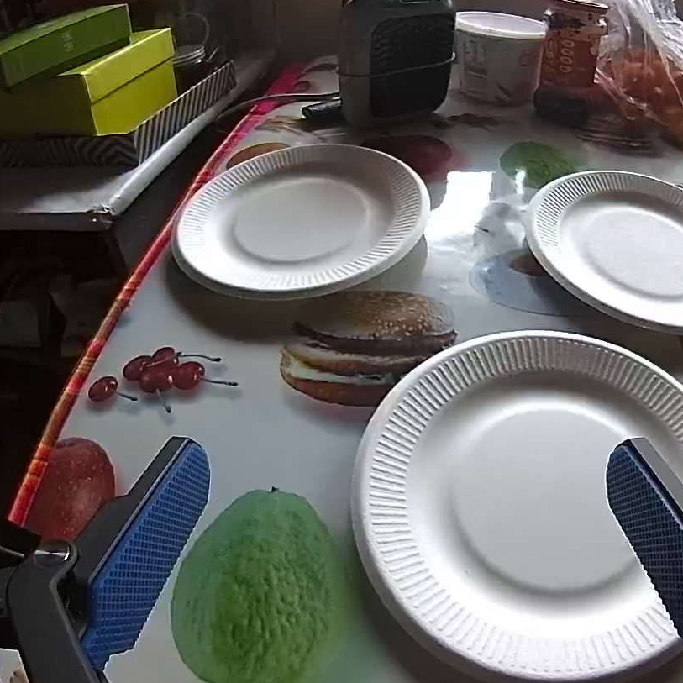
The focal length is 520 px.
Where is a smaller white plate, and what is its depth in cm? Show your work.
Pixel: (302, 219)
Endpoints: (173, 233), (429, 210)
Span in the image = sqrt((429 - 173)^2 + (233 - 210)^2) = 257 px
Real span: about 17.2 cm
Distance = focal length * real span / span in the image = 520 * 17.2 / 257 = 34.8 cm
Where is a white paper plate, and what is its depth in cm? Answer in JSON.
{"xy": [488, 534], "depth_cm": 19.3}
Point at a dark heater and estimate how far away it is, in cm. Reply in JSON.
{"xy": [395, 60], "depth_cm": 42.0}
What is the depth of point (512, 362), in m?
0.251
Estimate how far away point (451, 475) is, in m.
0.214
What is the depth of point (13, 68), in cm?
34.6
